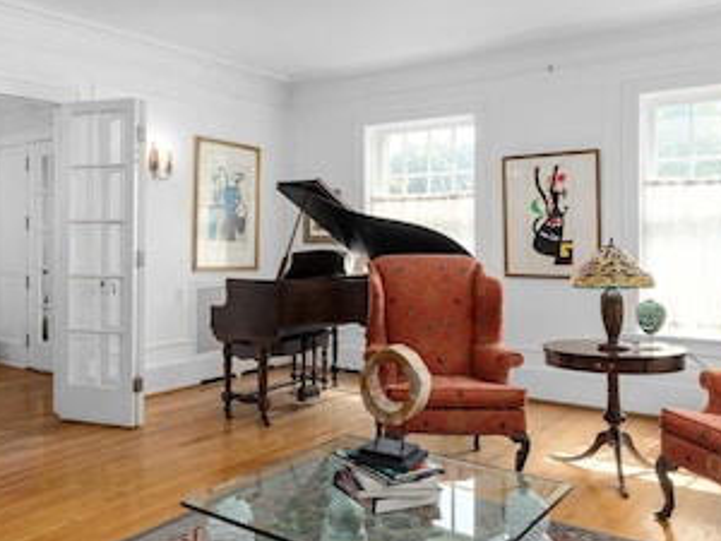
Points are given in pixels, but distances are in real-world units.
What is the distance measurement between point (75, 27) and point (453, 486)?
13.3 feet

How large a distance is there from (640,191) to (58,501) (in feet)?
13.7

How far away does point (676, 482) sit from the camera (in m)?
3.82

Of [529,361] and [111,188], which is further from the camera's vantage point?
[529,361]

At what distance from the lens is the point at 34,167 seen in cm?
654

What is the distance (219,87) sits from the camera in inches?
241

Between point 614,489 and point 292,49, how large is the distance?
390 centimetres

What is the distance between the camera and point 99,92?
5.06 meters

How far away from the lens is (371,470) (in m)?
2.37

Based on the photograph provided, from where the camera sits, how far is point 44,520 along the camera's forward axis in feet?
10.0

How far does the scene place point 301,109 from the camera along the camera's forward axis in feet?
22.4

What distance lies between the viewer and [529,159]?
5.59 m

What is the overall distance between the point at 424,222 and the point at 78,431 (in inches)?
128

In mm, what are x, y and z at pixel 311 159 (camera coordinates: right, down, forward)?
(-485, -1048, 6775)

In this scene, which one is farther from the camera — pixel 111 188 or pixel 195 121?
pixel 195 121

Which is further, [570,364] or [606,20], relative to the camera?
[606,20]

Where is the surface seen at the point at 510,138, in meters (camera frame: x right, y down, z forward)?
(1.14, -1.03, 5.70)

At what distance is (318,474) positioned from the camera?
8.47ft

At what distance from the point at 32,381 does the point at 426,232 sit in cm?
371

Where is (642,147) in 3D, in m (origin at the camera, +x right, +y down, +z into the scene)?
(1.94, -0.86, 5.21)

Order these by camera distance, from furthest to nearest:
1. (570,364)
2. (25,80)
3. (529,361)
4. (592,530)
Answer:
(529,361), (25,80), (570,364), (592,530)

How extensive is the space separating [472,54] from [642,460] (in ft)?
10.8

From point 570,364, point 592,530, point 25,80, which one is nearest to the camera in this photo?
point 592,530
